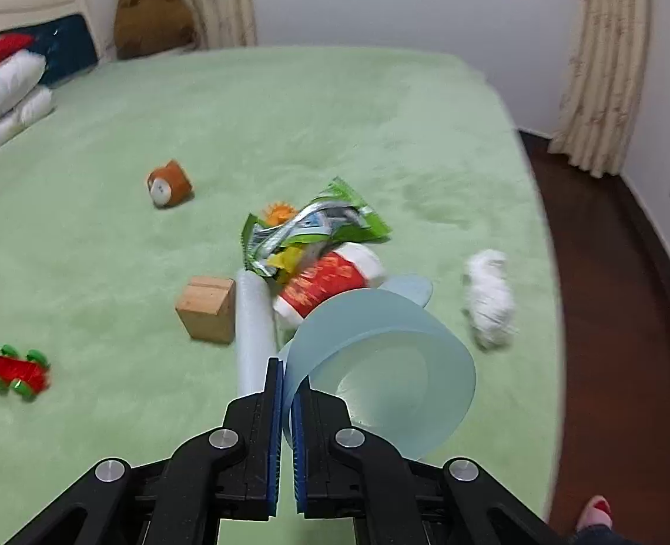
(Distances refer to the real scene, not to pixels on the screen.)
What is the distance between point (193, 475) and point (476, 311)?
227mm

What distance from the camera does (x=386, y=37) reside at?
1.673 metres

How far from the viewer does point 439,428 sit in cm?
12.3

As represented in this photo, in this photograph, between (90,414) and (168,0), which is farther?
(168,0)

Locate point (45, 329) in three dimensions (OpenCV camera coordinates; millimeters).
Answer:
(-252, 50, 241)

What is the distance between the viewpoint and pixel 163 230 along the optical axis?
1.148ft

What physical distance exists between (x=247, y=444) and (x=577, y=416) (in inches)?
36.49

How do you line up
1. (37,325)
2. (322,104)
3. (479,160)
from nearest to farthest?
(37,325)
(479,160)
(322,104)

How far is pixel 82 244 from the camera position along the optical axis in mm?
335

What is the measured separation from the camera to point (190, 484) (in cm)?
5.8

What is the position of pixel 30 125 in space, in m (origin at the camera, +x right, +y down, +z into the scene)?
(-1.040, -0.535, 0.855)

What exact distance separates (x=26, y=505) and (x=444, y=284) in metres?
0.350

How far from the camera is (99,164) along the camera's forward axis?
0.500m

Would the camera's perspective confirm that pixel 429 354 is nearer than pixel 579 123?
Yes

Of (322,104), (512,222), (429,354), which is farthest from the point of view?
(322,104)

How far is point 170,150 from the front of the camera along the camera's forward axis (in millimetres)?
509

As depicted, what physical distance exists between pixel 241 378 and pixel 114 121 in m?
0.784

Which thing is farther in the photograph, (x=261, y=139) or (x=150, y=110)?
(x=150, y=110)

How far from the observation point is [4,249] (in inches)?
13.10

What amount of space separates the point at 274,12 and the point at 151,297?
2.125 m

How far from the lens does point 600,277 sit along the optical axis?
1042 millimetres

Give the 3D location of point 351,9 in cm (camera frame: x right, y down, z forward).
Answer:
(13.8, -144.0, 161.7)

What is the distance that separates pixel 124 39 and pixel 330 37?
1217mm
